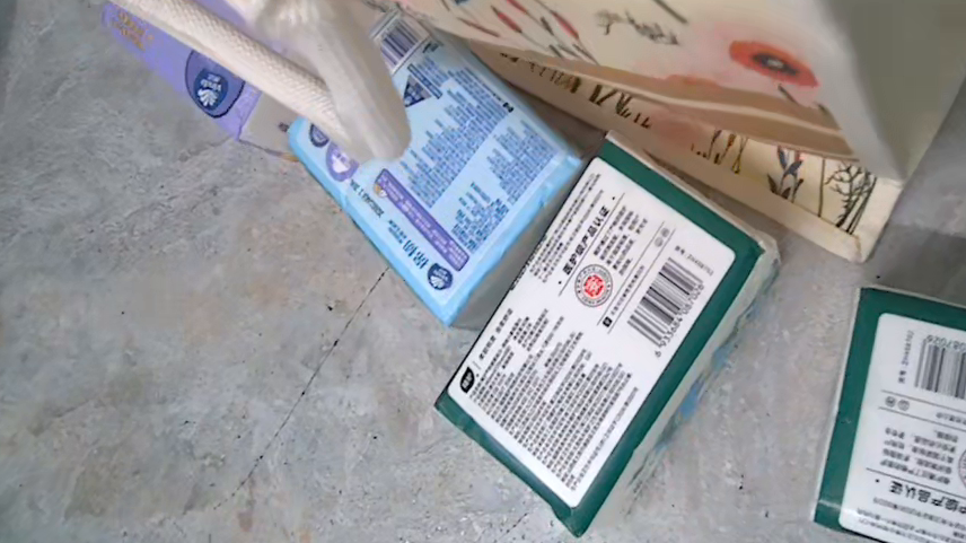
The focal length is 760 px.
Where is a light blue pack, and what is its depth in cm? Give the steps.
Location: (447, 167)
Endpoints: (367, 239), (508, 88)
Size in pixels = sqrt((508 - 367)^2 + (239 - 88)^2) = 207 px
True size ≈ 9.7 cm
Depth = focal length * true size / size in pixels = 760 * 9.7 / 207 = 35.6 cm
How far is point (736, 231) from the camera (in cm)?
32.6
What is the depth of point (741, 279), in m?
0.324
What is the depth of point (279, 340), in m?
0.443
